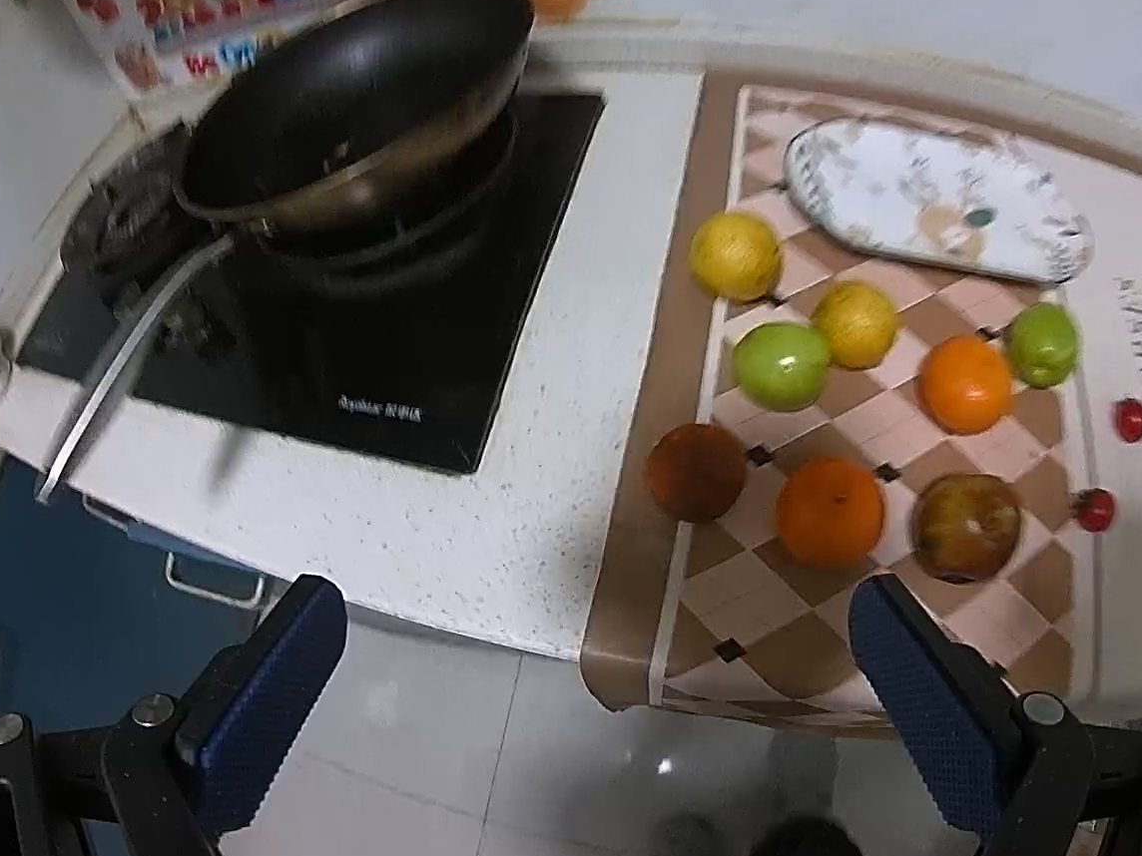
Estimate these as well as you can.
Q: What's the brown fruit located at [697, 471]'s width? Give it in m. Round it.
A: About 0.06 m.
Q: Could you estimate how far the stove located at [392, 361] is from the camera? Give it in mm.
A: About 432 mm.
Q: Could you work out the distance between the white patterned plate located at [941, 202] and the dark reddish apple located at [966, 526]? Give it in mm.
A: About 299 mm.
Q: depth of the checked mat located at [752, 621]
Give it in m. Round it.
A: About 0.32 m.
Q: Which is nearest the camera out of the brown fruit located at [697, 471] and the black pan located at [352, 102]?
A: The brown fruit.
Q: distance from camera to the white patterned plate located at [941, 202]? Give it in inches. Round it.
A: About 17 in.
